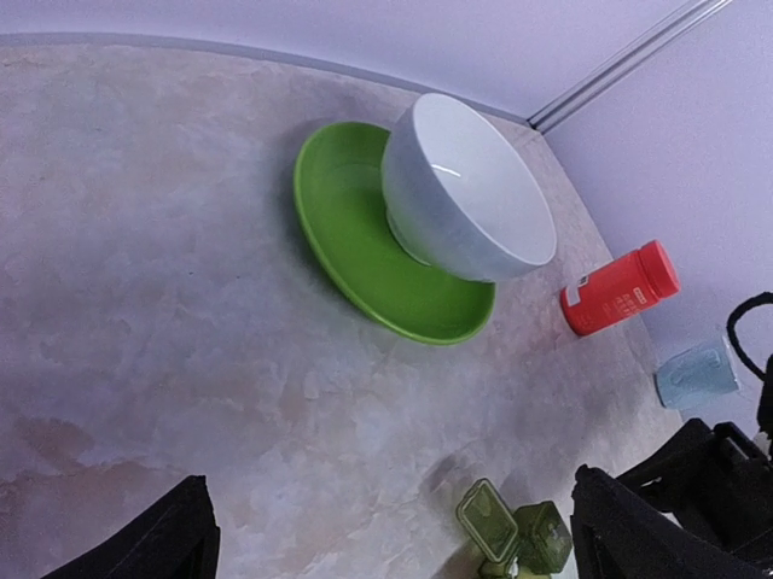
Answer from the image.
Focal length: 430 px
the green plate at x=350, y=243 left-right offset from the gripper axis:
Left 0.8 inches.
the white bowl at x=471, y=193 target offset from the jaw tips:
Right 2.2 inches; up 0.9 inches; forward 8.3 inches.
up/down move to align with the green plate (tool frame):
Up 0.4 inches.
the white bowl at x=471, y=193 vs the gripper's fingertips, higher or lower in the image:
Higher.
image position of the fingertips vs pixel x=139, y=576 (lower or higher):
Higher.
